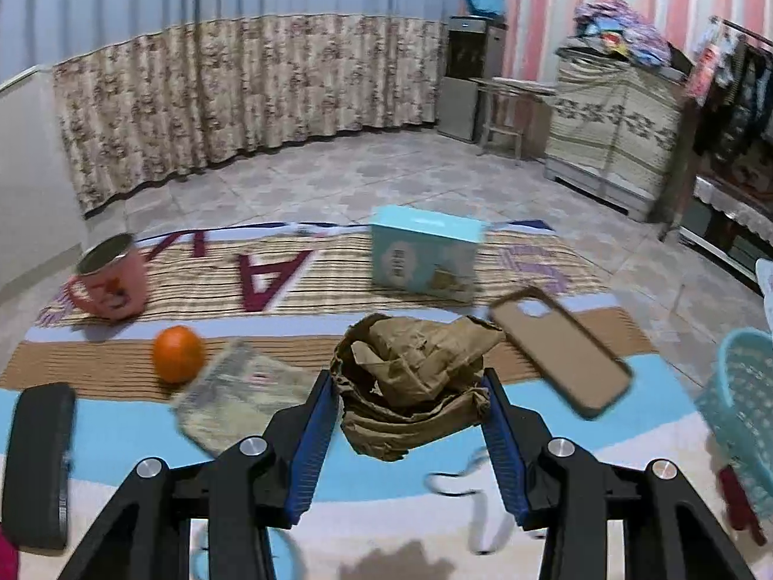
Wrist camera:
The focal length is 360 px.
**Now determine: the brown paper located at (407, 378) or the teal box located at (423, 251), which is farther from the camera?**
The teal box

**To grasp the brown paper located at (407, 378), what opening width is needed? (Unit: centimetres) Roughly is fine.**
Approximately 4 cm

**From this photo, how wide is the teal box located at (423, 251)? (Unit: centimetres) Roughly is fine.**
Approximately 10 cm

